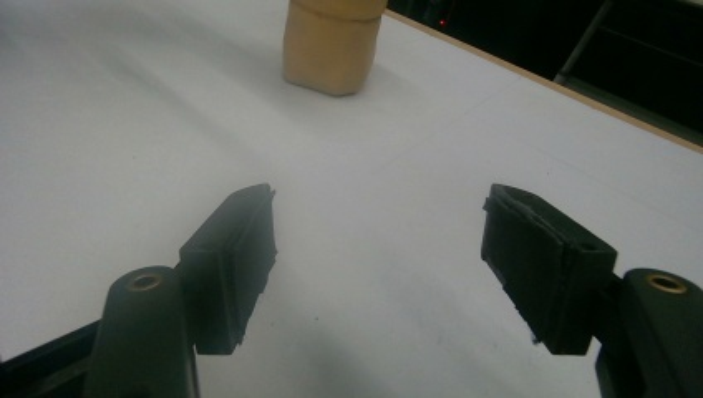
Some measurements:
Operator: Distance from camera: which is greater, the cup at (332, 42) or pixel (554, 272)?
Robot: the cup at (332, 42)
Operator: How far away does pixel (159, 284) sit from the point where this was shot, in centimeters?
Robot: approximately 6.4 centimeters
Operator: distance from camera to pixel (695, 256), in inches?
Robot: approximately 8.5 inches
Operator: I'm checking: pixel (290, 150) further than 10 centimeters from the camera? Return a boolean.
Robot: true
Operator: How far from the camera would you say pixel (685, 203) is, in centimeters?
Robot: approximately 26.2 centimeters
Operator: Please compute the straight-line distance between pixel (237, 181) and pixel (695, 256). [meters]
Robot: approximately 0.270 meters
